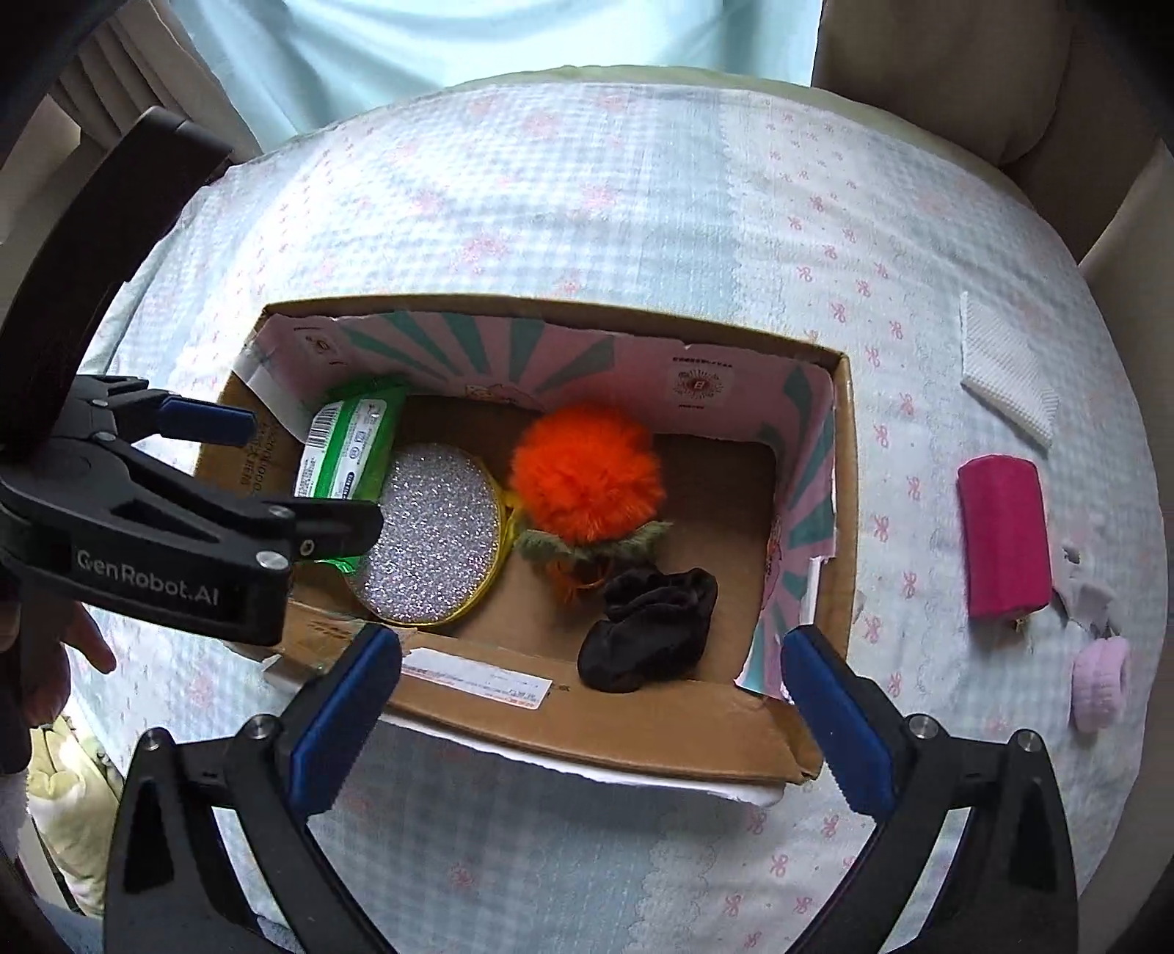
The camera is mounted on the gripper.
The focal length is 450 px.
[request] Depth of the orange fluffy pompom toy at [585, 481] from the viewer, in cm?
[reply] 19.7
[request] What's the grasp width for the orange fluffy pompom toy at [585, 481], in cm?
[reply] 6.9
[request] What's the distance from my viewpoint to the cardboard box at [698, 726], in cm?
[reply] 15.6
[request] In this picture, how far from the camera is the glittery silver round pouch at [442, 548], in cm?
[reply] 23.8
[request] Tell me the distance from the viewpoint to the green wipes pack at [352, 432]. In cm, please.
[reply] 23.4
